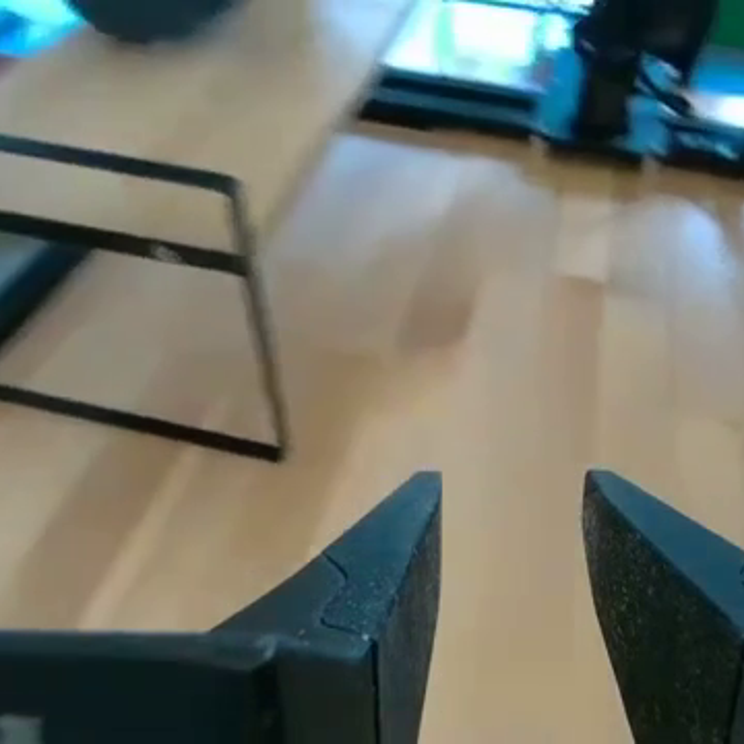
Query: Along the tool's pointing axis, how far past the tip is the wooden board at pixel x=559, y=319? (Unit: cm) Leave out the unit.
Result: 38.1
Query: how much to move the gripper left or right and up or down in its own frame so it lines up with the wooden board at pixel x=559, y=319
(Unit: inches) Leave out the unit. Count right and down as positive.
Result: [2.7, 2.8]
